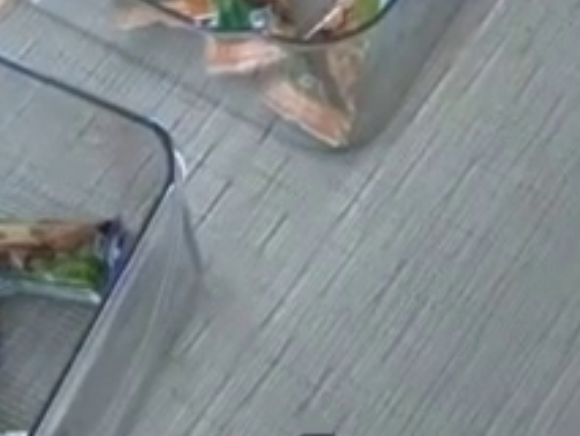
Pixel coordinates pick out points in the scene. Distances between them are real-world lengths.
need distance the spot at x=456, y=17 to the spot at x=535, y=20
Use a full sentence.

Measured point to point, the spot at x=456, y=17 and the spot at x=535, y=20 are 36 mm apart.

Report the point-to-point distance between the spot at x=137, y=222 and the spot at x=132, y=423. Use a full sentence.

A string stretched from the spot at x=137, y=222 to the spot at x=132, y=423 would measure 85 mm.

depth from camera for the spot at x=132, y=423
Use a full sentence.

The distance between the lens and the spot at x=132, y=423 is 354 mm.

